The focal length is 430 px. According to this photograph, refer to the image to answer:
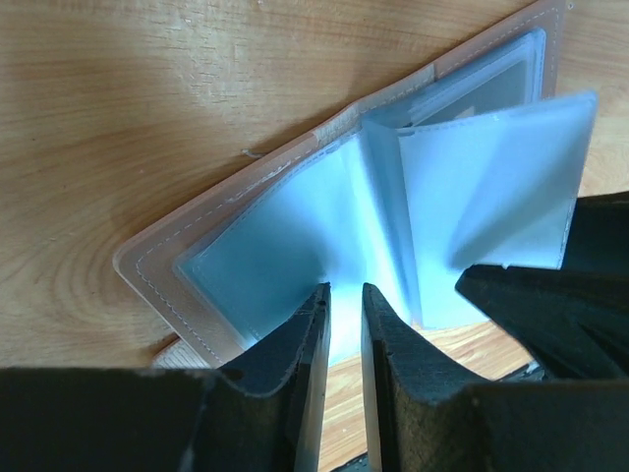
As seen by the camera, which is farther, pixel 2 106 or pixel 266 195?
pixel 266 195

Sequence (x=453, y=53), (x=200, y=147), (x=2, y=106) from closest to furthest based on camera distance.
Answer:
(x=2, y=106) → (x=200, y=147) → (x=453, y=53)

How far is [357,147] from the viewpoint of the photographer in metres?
0.12

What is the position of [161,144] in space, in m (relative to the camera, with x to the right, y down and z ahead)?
(-0.034, -0.021, 0.099)

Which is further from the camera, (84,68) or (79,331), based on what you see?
(79,331)

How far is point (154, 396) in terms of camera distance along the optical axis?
0.109ft

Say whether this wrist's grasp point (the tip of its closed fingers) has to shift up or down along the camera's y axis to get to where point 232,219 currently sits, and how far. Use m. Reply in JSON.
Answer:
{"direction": "up", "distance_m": 0.023}

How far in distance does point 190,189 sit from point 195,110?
0.02m

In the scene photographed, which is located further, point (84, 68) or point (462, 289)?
point (462, 289)

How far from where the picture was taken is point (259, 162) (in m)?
0.11

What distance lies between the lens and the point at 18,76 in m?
0.08

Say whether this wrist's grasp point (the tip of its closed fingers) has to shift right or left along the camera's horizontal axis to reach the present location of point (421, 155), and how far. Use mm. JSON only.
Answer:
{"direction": "right", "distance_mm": 18}

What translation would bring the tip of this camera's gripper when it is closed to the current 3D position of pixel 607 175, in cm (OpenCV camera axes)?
(16.1, -5.4, 8.5)

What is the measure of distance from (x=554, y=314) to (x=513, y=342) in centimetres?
20.8

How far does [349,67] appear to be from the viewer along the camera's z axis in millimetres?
113

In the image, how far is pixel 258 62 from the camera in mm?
100

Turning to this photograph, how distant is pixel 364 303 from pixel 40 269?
0.270 ft

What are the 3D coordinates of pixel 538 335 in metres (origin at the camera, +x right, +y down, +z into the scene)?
(0.067, 0.030, 0.122)

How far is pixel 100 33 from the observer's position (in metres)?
0.08

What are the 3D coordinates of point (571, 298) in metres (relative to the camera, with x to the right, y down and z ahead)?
(0.066, 0.016, 0.104)

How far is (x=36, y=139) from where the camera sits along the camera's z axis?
0.09 metres

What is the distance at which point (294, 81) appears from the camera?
107 millimetres

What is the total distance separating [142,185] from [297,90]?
0.04 m

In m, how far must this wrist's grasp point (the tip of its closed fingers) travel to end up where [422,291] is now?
0.03

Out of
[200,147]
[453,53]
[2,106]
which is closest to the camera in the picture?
[2,106]

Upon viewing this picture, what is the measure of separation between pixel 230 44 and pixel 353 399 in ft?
0.58

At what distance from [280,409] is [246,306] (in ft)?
0.29
